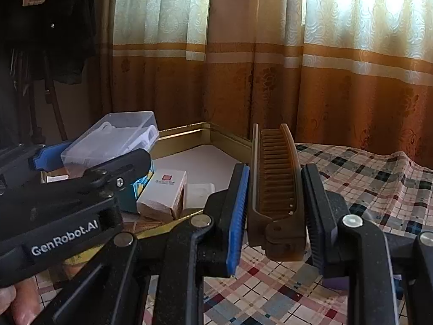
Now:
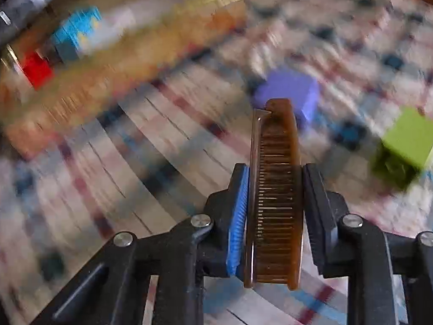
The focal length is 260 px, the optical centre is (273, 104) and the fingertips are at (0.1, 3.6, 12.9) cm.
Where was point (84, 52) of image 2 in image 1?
[142, 201]
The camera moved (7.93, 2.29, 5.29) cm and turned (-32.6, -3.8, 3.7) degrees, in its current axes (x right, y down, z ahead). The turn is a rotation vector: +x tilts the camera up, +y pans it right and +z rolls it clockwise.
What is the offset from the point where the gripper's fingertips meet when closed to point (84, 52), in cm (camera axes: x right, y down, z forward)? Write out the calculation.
Match in image 1: (142, 201)
Lens distortion: too large to triangulate
Estimated depth ≈ 20.2 cm
Right of the camera ≈ -18.6 cm
Down from the camera ≈ -5.1 cm
From the fingertips = (right, down, depth) − fingertips = (-18.6, -5.1, 20.2) − (0.1, 3.6, 12.9) = (-18.7, -8.7, 7.3) cm
If I closed now, would that point be between the fingertips? no
